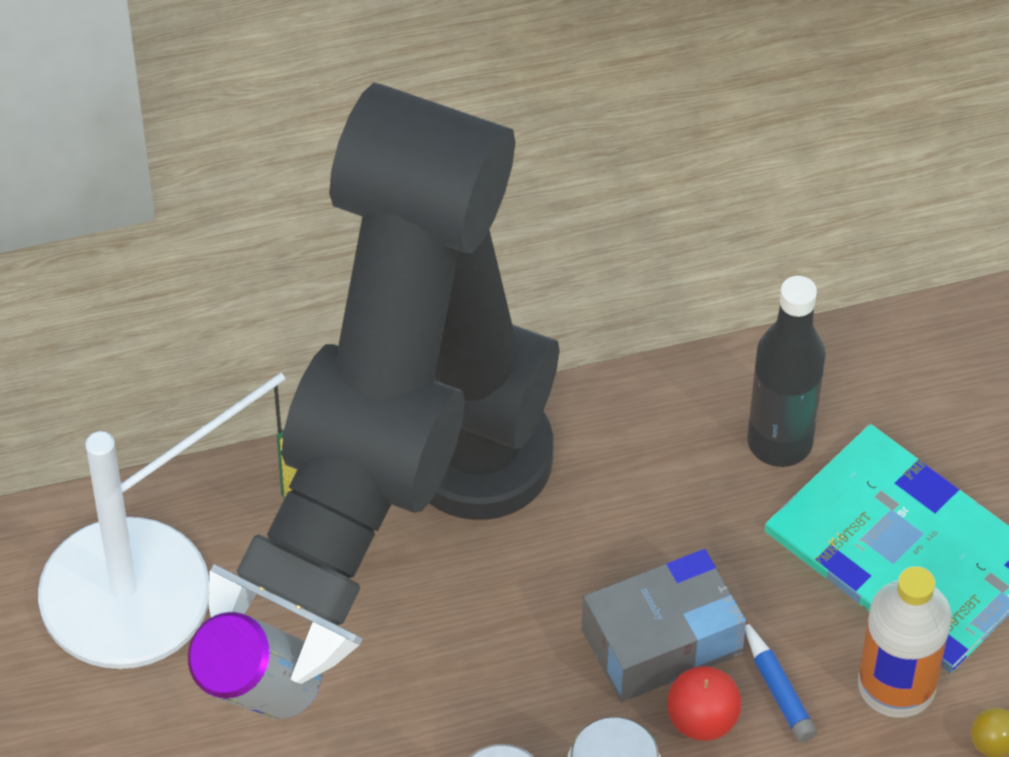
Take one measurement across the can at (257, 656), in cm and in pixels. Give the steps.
Real span: about 6.4 cm
Edges: (237, 704), (271, 626)
Apparent span = sqrt((271 - 237)^2 + (704 - 626)^2) = 85 px
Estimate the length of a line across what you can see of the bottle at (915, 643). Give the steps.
Real span: about 6.7 cm
Edges: (865, 633), (944, 649)
Apparent span = sqrt((944 - 865)^2 + (649 - 633)^2) = 81 px
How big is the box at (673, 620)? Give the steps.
Real span: about 12.7 cm
Edges: (594, 652), (732, 597)
Apparent span = sqrt((732 - 594)^2 + (652 - 597)^2) = 149 px
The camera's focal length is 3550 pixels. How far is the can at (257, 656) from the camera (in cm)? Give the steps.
Distance = focal length * real span / apparent span = 3550 * 6.4 / 85 = 267.3 cm
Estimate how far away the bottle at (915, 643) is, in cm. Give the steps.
Distance = focal length * real span / apparent span = 3550 * 6.7 / 81 = 293.6 cm
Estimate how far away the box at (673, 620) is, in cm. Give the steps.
Distance = focal length * real span / apparent span = 3550 * 12.7 / 149 = 302.6 cm
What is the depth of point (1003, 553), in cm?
313.1
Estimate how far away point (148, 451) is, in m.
4.10
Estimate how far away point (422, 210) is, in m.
2.65
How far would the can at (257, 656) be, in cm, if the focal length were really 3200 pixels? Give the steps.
Distance = focal length * real span / apparent span = 3200 * 6.4 / 85 = 240.9 cm
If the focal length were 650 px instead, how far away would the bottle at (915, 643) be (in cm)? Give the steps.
Distance = focal length * real span / apparent span = 650 * 6.7 / 81 = 53.8 cm
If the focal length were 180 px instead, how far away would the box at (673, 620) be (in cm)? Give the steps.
Distance = focal length * real span / apparent span = 180 * 12.7 / 149 = 15.3 cm
